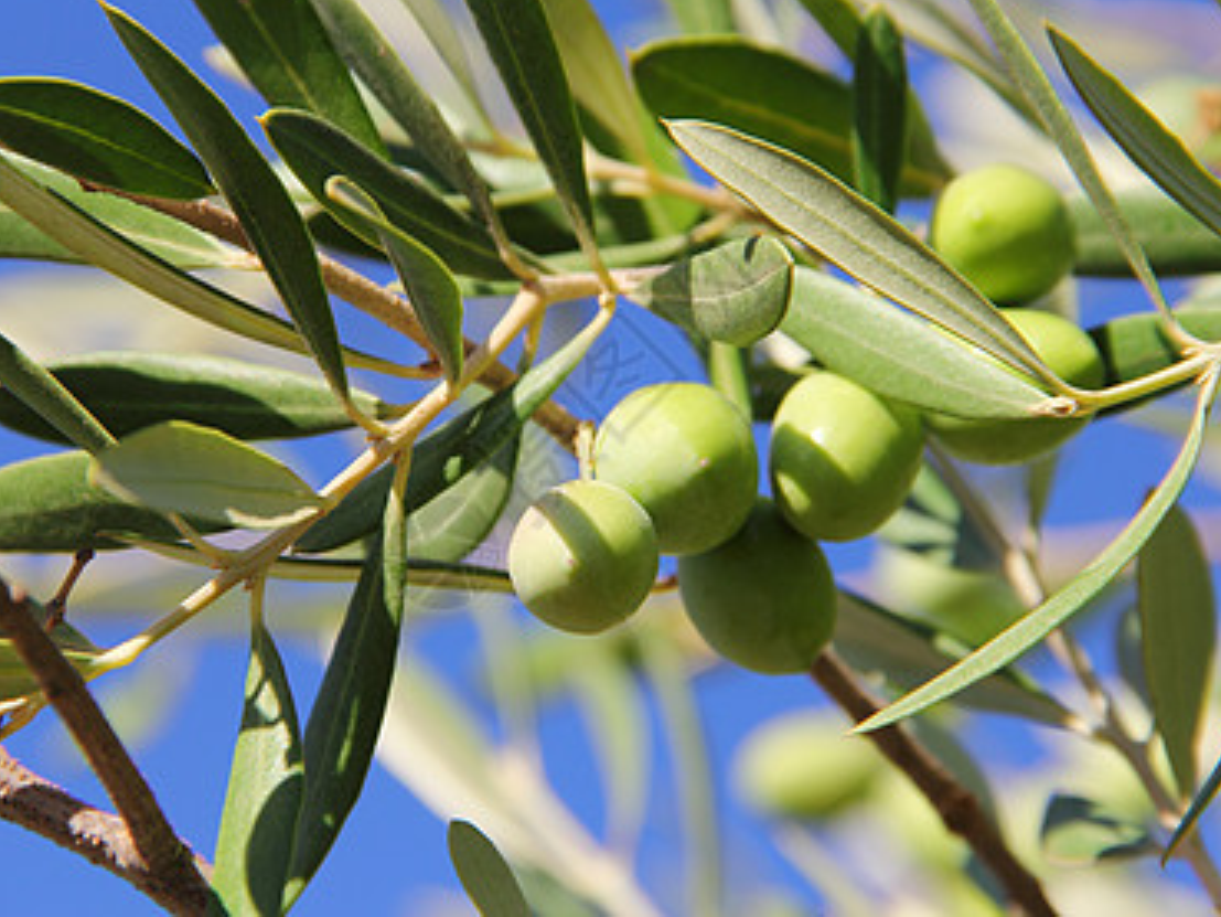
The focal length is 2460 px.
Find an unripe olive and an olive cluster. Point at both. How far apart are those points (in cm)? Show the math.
Unripe olive: at (762, 594), depth ≈ 29.5 cm
Olive cluster: at (809, 465), depth ≈ 28.5 cm
Difference in the image plane ≈ 1.6 cm
Depth difference = 29.5 − 28.5 = 1.0 cm
Distance = √(difference in the image plane² + depth difference²) = √(1.6² + 1.0²) = 1.9 cm
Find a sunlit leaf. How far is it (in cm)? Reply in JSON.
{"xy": [352, 700], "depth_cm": 25.7}
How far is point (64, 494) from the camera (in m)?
0.267
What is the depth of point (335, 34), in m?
0.270
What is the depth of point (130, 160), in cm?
26.3
